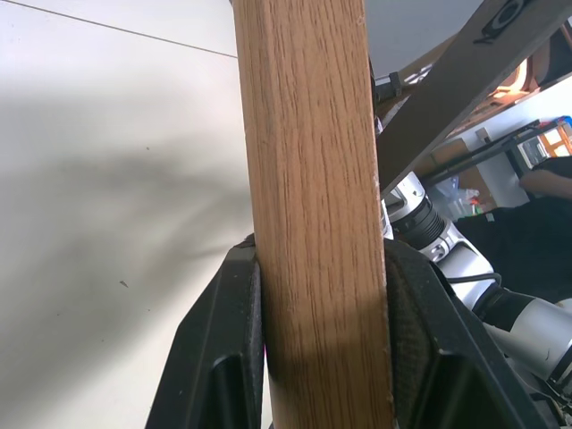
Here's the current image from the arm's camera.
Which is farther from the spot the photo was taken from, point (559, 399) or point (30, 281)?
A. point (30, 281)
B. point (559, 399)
B.
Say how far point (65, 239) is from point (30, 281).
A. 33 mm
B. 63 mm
A.
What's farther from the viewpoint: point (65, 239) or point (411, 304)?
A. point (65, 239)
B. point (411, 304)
A.
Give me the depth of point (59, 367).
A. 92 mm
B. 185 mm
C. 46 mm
B.
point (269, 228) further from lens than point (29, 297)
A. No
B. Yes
A.
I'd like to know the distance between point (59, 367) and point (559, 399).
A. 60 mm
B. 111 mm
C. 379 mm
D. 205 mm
C.
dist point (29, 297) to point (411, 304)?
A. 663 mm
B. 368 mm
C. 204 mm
C.
